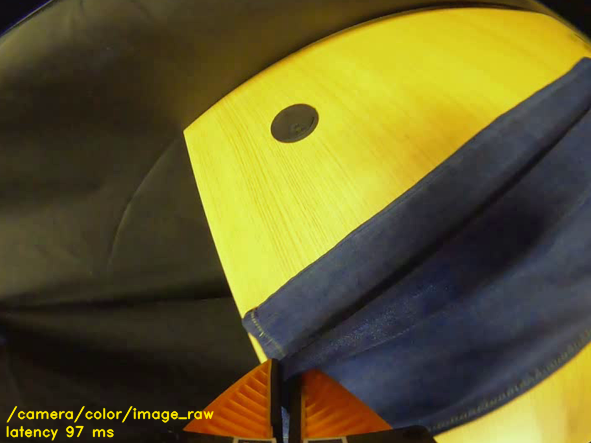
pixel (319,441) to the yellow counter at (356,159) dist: 20.1cm
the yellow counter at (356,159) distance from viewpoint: 20.3cm
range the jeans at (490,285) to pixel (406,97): 18.4cm
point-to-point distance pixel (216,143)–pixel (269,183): 9.5cm
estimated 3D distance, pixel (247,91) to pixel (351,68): 12.0cm
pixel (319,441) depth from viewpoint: 5.3cm
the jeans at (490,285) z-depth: 12.4cm
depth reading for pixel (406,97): 20.1cm
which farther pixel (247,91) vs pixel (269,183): Pixel (247,91)
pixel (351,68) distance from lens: 23.2cm
